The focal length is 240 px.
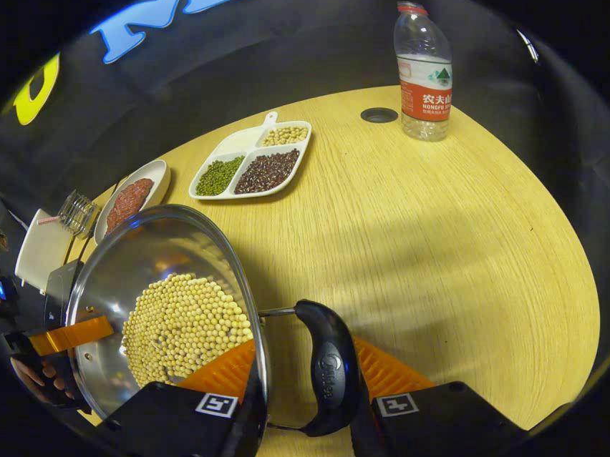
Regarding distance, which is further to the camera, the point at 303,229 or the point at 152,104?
the point at 152,104

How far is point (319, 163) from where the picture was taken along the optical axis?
25.1 centimetres

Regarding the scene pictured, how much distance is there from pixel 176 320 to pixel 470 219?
287 millimetres

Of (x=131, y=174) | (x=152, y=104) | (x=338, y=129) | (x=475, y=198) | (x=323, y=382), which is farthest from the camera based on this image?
(x=131, y=174)

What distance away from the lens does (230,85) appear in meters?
0.35

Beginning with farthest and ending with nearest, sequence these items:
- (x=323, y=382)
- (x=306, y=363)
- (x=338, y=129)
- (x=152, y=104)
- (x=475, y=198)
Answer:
(x=152, y=104)
(x=338, y=129)
(x=475, y=198)
(x=306, y=363)
(x=323, y=382)

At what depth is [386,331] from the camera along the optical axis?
0.13m

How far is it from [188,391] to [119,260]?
0.21 meters

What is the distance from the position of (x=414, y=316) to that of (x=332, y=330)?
0.240 feet

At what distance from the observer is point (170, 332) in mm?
170

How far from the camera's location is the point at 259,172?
0.25 meters

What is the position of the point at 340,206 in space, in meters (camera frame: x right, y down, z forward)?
(0.032, -0.023, 0.206)

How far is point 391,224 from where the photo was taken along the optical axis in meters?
0.18

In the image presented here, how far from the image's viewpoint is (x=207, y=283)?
19.4 cm

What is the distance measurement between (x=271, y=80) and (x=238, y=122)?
0.395ft

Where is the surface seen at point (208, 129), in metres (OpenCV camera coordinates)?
(-0.207, -0.248, 0.424)

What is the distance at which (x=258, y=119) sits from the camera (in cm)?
38.5

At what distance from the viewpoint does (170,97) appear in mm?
340

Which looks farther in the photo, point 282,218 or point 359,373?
point 282,218

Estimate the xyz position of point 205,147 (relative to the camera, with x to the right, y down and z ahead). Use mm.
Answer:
(-186, -176, 381)

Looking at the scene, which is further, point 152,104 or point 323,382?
point 152,104

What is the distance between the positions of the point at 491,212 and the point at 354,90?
370 millimetres

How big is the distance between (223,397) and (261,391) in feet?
0.07
